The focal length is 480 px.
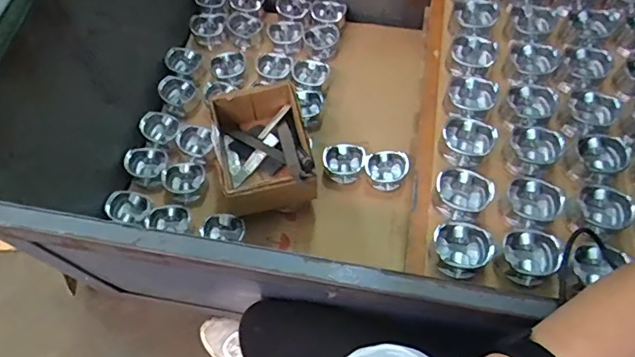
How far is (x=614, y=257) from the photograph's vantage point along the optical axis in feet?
2.076

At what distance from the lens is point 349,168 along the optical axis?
902 mm

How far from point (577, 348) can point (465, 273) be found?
0.961 ft

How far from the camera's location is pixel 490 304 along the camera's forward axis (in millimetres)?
409

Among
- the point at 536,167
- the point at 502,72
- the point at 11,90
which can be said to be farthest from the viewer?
the point at 502,72

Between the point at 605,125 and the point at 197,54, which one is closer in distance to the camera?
the point at 605,125

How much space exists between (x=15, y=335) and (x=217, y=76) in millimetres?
718

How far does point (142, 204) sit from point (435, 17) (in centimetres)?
62.4

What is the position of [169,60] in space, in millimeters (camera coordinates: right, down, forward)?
(-300, -238, 978)

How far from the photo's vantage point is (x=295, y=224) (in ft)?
2.855

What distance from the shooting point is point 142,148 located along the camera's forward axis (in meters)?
0.885

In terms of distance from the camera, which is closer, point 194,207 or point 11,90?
point 11,90

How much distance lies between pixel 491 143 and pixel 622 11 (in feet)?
1.171

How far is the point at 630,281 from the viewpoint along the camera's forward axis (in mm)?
363

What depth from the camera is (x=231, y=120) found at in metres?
0.890

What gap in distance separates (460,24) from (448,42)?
35 mm

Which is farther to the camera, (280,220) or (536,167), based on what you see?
(280,220)

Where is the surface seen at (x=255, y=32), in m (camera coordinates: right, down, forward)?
(-0.130, -0.305, 1.013)

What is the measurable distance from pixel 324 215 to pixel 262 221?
11.3 cm

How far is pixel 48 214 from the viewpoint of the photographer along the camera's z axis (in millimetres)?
446

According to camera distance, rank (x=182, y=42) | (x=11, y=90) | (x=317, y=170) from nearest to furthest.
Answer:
1. (x=11, y=90)
2. (x=317, y=170)
3. (x=182, y=42)

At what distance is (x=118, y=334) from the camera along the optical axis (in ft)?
3.525

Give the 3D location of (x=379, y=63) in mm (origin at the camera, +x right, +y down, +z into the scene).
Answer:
(141, -264, 1109)
